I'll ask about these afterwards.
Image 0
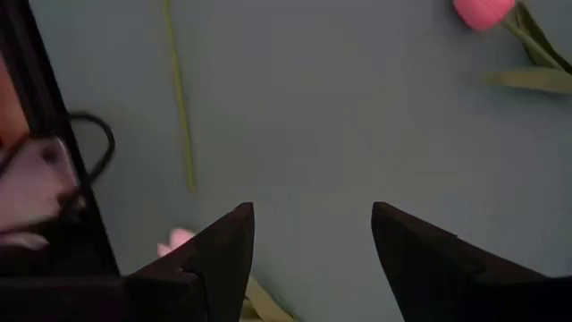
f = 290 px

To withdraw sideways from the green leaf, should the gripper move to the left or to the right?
Left.
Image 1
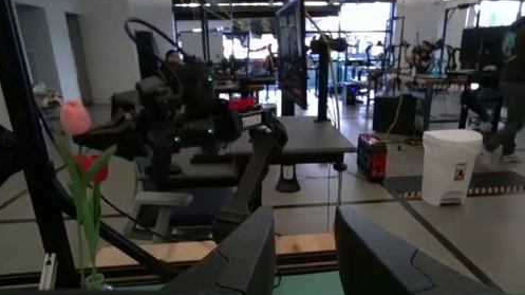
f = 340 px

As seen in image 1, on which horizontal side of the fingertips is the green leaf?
Left.
